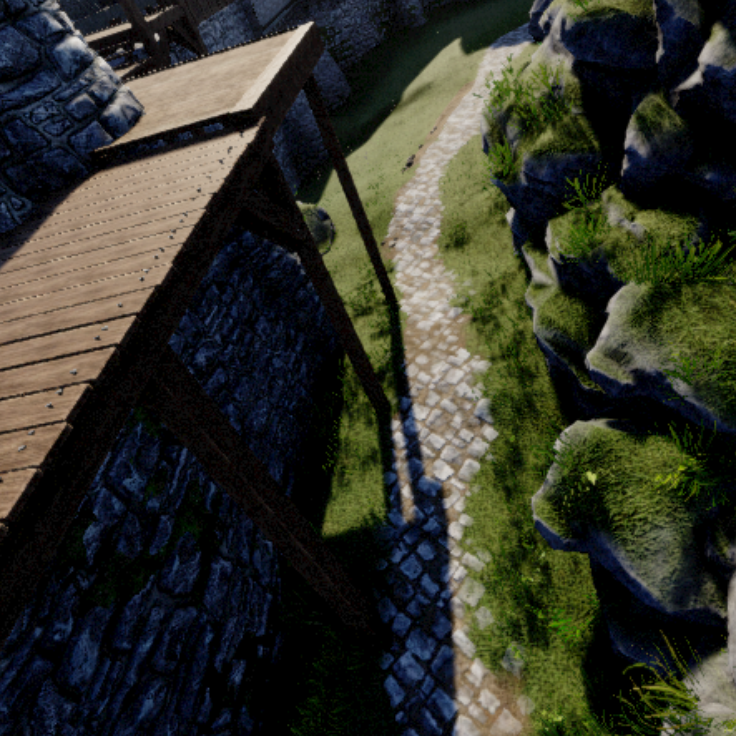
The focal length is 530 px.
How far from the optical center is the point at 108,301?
4.26 m

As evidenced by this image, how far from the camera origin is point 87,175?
23.8 feet

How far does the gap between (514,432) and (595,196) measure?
13.9 ft

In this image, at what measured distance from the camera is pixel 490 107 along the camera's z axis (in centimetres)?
1145

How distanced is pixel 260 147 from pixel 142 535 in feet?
16.0

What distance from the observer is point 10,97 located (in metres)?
6.74

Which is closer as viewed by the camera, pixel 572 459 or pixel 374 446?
pixel 572 459

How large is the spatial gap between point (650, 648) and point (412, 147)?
1956 centimetres

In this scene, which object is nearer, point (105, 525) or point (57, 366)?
point (57, 366)

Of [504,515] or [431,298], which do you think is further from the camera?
[431,298]

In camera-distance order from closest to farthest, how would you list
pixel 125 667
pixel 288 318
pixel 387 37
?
pixel 125 667 < pixel 288 318 < pixel 387 37

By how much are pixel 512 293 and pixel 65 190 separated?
8.09 meters

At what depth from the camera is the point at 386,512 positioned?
905cm

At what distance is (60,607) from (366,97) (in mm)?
31628

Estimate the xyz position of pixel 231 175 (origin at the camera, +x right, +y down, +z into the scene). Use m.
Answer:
(-1.40, -2.05, 5.68)

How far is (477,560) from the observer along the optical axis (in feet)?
26.0

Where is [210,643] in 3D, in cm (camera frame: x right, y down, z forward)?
(-187, 335, 706)

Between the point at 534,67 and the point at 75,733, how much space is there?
42.9 ft

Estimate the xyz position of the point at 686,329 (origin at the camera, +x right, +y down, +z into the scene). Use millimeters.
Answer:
(3756, -451, 5823)

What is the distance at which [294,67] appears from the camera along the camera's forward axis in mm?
8551

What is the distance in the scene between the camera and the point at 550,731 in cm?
625

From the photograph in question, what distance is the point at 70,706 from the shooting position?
5.56 metres

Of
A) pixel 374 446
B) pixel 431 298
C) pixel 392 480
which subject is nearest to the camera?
pixel 392 480
